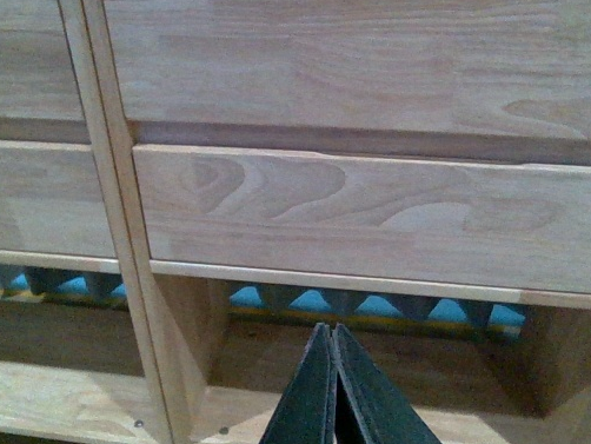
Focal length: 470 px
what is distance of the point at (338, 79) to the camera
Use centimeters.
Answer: Roughly 39.6 centimeters.
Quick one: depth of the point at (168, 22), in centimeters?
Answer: About 39.1 centimeters.
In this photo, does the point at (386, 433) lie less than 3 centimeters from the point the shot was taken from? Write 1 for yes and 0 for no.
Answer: 0
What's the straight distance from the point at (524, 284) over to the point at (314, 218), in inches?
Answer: It's about 8.8 inches.
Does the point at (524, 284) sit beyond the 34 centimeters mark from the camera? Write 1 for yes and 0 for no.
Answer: 1
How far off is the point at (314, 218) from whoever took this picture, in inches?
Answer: I'd say 18.4 inches.
